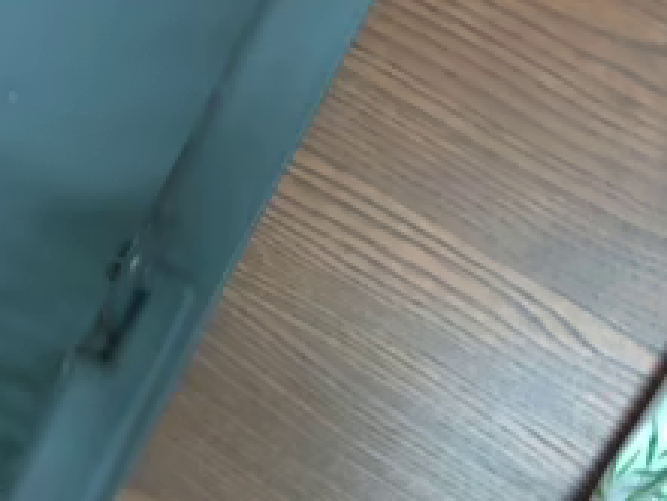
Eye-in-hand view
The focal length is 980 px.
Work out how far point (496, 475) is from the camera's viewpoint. That's 16.8 inches.
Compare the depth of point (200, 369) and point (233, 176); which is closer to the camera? I'd say point (233, 176).
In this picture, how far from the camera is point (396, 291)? Close to 17.2 inches.
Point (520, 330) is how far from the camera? 17.1 inches or so.
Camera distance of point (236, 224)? About 6.2 inches.
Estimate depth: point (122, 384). Roughly 6.0 inches.
